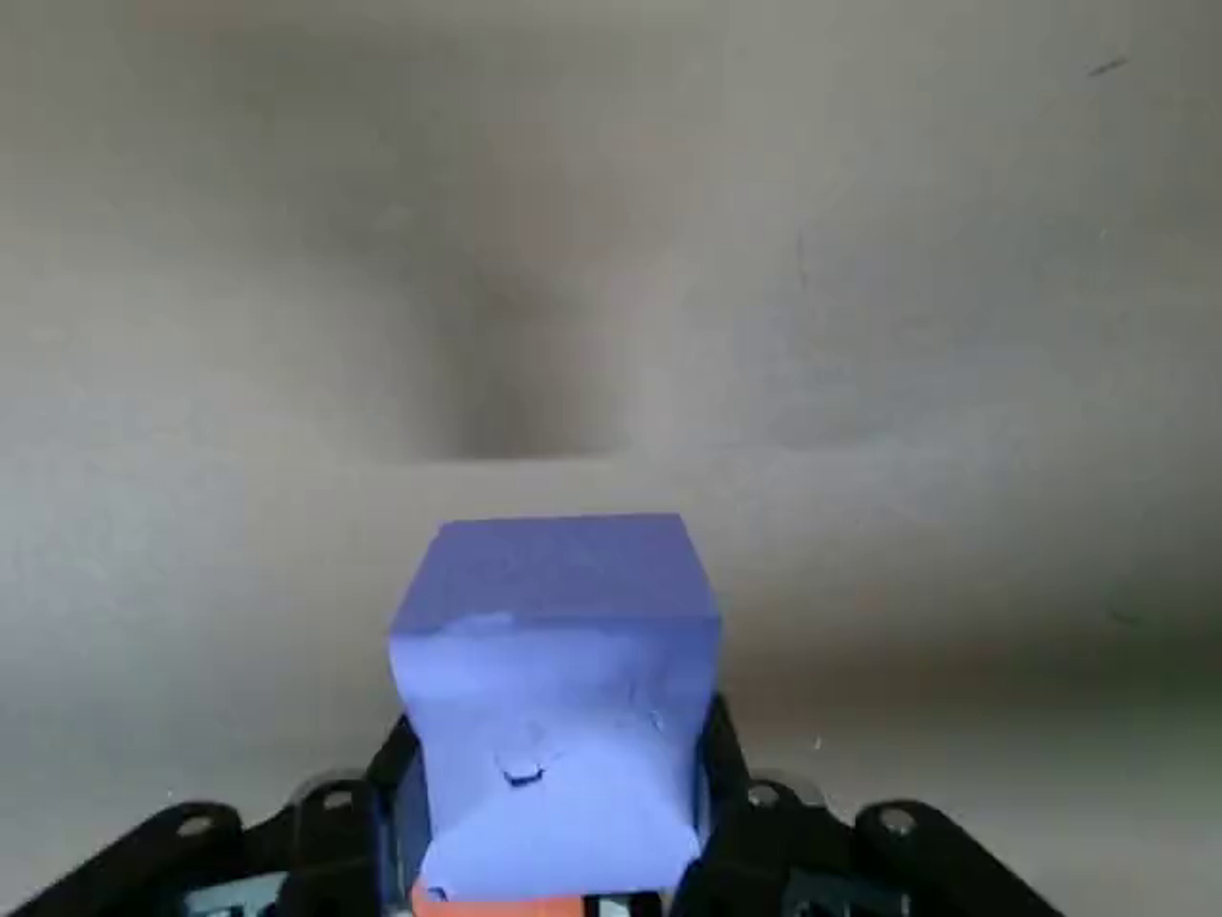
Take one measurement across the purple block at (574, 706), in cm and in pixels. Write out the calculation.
Physical size ≈ 5.5 cm
Opposite edges: (408, 713), (709, 701)
Apparent size = √((709 - 408)² + (713 - 701)²) = 301 px
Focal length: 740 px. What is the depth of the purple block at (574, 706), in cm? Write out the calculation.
Distance = focal length × physical size / apparent size = 740 × 5.5 / 301 = 13.5 cm
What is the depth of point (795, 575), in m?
0.288
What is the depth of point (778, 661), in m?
0.303
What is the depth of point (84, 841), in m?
0.334
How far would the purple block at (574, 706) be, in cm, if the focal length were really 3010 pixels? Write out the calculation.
Distance = focal length × physical size / apparent size = 3010 × 5.5 / 301 = 55.0 cm
